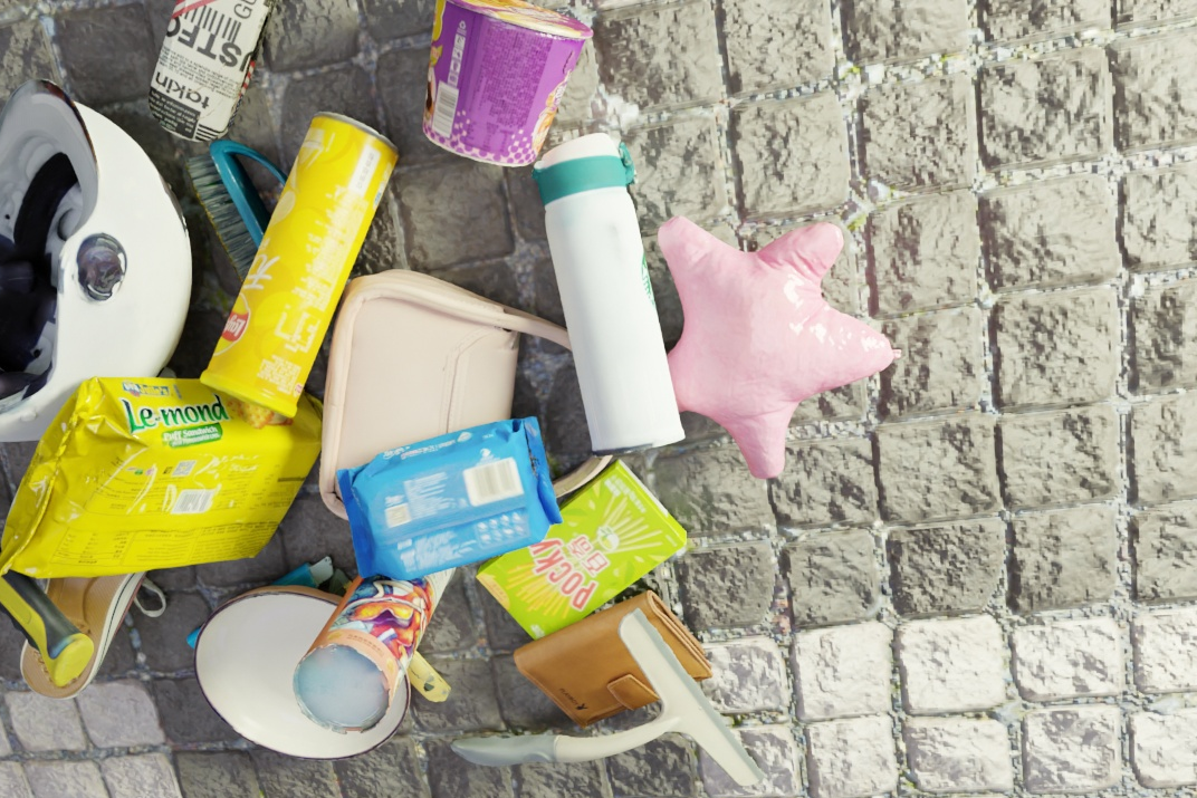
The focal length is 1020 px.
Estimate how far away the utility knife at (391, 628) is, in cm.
90.3
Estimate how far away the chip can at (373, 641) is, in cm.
77.8
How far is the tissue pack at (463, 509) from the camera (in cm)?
75.4
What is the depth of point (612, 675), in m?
0.83
